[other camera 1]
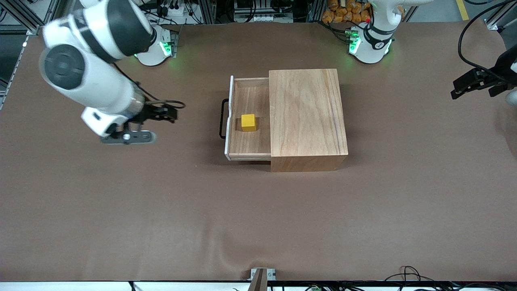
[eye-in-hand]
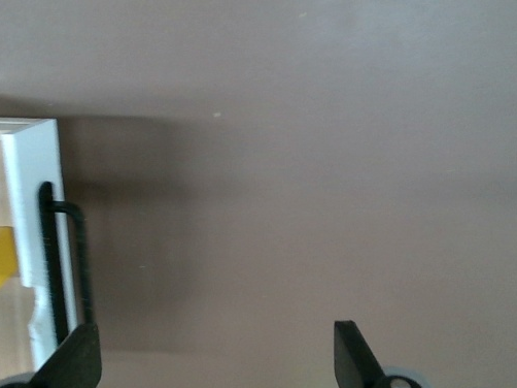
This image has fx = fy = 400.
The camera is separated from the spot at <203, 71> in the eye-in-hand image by 47.5 centimeters.
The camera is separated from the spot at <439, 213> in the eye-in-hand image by 53.6 centimeters.
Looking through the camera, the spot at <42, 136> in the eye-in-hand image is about 38.5 centimeters away.
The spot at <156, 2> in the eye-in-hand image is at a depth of 44.9 centimeters.
